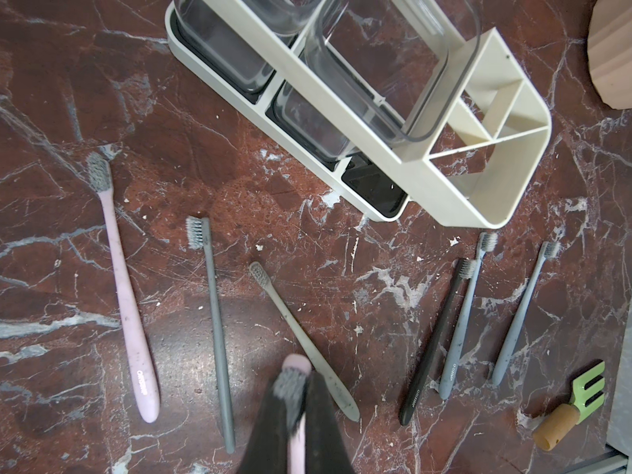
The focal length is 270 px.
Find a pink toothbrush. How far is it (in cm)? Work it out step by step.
Position in the image: (138, 356)
Opposite edges: (97, 153), (152, 421)
Size in pixels = √((152 − 97)² + (421 − 153)²) = 274 px
Actual size ≈ 18.5 cm
Depth = focal length × actual size / size in pixels = 270 × 18.5 / 274 = 18.2 cm
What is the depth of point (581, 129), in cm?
35.6
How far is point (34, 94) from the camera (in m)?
0.169
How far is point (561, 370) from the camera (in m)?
0.390
